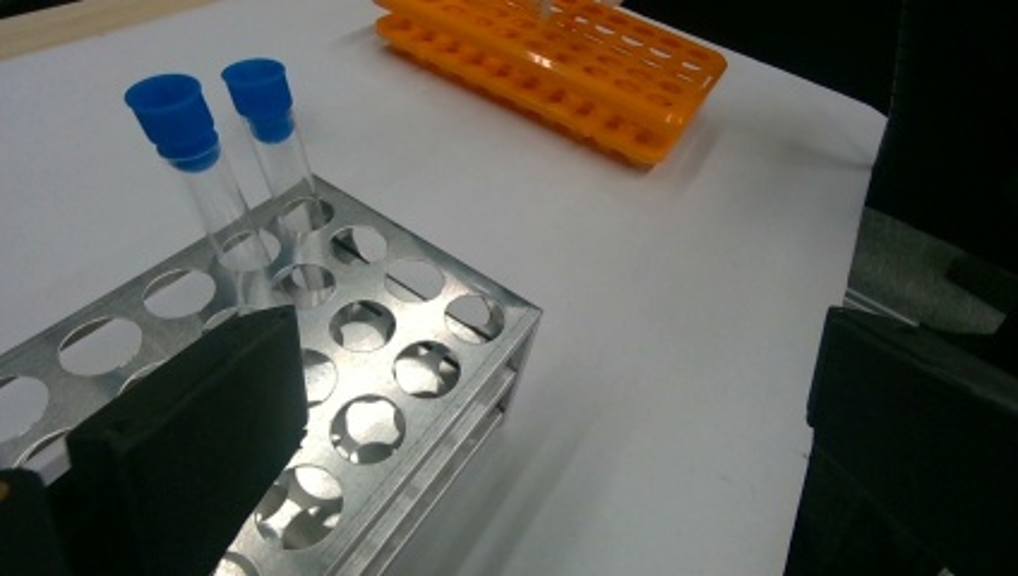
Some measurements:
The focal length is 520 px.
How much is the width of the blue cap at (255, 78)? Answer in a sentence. Side to side, the width of the blue cap at (255, 78) is about 0.014m.
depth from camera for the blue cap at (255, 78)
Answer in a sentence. The depth of the blue cap at (255, 78) is 0.140m.
